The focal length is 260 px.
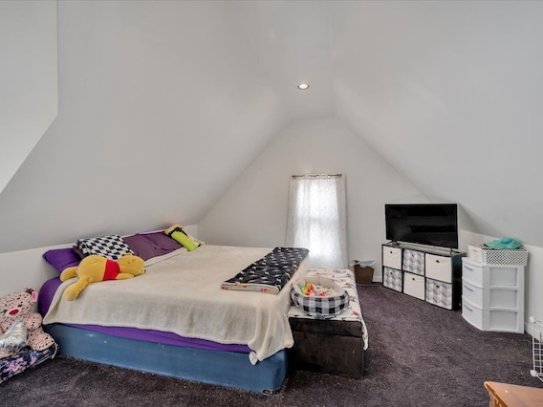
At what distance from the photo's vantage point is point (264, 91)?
3.07 meters

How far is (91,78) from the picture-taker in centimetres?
166

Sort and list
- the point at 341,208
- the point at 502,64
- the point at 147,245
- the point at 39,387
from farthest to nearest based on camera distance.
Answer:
the point at 341,208, the point at 147,245, the point at 39,387, the point at 502,64

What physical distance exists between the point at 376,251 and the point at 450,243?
1.15m

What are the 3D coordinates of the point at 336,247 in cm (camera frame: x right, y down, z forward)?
(105, 72, 413)

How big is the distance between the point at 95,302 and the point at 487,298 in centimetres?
356

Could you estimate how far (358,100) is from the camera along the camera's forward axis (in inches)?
111

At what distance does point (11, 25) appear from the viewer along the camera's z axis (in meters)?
1.48

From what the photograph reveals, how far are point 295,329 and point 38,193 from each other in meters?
2.20

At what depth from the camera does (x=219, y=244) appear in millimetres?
4833

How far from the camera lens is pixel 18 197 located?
1.92 metres

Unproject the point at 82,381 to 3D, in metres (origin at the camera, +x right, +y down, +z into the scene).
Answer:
(-1.35, 1.28, 1.89)

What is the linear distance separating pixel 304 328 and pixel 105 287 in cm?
163

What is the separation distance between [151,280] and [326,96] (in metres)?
2.95

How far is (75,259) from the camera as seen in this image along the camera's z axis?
2.55m

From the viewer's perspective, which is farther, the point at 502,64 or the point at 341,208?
the point at 341,208

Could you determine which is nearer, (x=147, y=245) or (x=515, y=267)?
(x=515, y=267)

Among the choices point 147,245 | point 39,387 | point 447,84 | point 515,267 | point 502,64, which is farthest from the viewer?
point 147,245

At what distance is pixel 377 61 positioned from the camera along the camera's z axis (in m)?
1.91

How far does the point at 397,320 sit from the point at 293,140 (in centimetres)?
307

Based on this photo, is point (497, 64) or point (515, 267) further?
point (515, 267)

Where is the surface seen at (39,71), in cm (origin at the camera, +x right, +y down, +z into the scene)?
(-135, -77, 154)

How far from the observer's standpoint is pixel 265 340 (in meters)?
1.66
